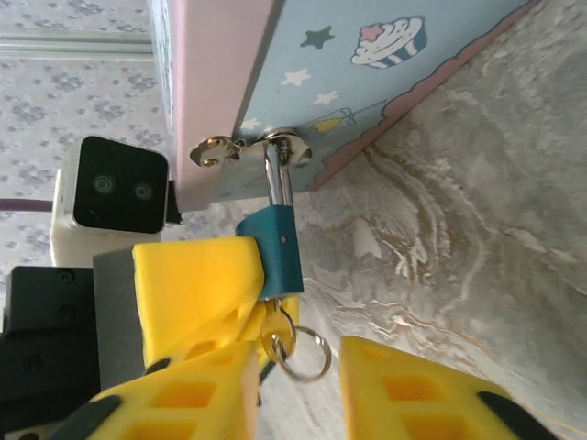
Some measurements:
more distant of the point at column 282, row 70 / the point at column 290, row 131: The point at column 290, row 131.
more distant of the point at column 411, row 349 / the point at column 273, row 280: The point at column 411, row 349.
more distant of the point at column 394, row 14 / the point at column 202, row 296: The point at column 202, row 296.
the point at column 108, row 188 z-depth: 159 mm.
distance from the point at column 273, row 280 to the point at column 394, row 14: 68 mm.
